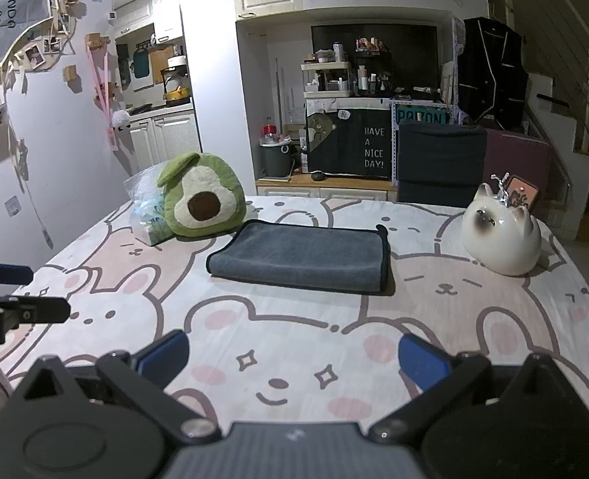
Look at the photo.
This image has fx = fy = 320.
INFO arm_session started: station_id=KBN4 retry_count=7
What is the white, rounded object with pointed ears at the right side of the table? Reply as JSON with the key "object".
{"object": "cat-shaped container"}
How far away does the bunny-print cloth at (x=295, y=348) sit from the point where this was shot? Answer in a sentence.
Its depth is about 40 centimeters.
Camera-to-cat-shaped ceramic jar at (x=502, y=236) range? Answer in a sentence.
I'd say 46 centimeters.
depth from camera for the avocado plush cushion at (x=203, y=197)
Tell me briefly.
Somewhere near 66 centimeters.
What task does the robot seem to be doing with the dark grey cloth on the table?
Folding or spreading a cloth
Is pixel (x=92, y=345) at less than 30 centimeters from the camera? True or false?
false
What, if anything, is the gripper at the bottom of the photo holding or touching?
The gripper isn't holding or touching anything.
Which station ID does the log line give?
The station ID in the log line is KBN4.
